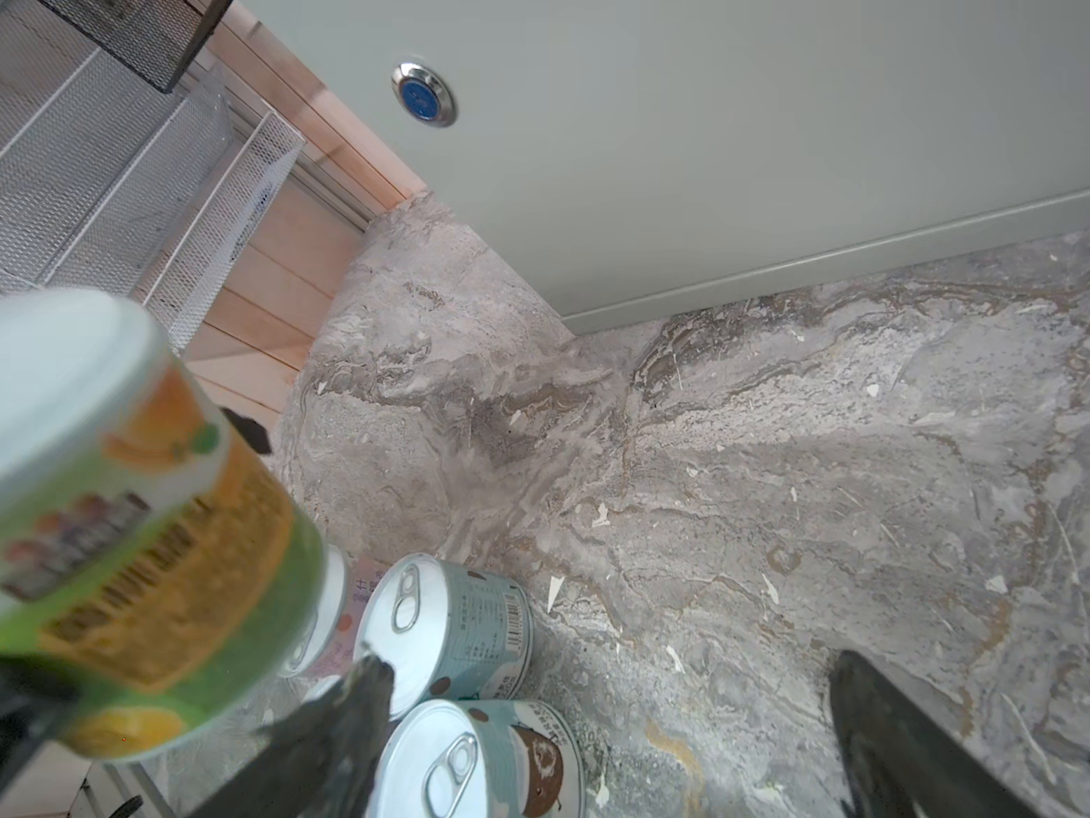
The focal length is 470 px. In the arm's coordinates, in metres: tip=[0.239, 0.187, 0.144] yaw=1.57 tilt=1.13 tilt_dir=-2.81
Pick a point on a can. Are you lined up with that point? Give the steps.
Can: at (444, 625)
Where the gripper would land, going straight down: (791, 699)
Error right in the picture ≈ -0.140 m
Error up in the picture ≈ 0.032 m
Picture right, in the arm's axes = (cos(yaw), sin(yaw)) = (cos(1.57), sin(1.57)) = (0.001, 1.000)
Picture up, in the arm's axes = (-sin(yaw), cos(yaw)) = (-1.000, 0.001)
Move = error right × picture right + error up × picture up = -0.140 × (0.001, 1.000) + 0.032 × (-1.000, 0.001) = (-0.032, -0.140) m
New position = tip + move = (0.239, 0.187) + (-0.032, -0.140) = (0.207, 0.047) m
Length of the move = √((-0.032)² + (-0.140)²) = 0.144 m
Lined up (within 0.02 m)? 0.144 ≥ 0.02, so no
